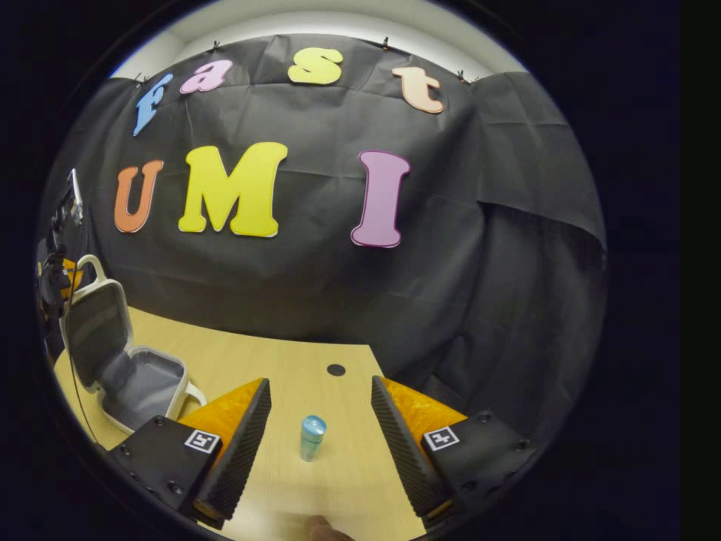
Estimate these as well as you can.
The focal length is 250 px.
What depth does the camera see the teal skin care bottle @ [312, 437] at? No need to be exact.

26 centimeters.

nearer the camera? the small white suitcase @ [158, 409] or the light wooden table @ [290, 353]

The small white suitcase.

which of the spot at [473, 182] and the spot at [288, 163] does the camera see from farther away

The spot at [473, 182].

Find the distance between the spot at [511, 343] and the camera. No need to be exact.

70 centimeters.

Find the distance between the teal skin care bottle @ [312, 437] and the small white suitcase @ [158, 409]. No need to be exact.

33 centimeters.

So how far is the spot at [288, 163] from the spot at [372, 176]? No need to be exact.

23 centimeters.

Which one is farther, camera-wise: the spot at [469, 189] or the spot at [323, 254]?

The spot at [469, 189].

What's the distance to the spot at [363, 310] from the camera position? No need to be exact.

76 centimeters.

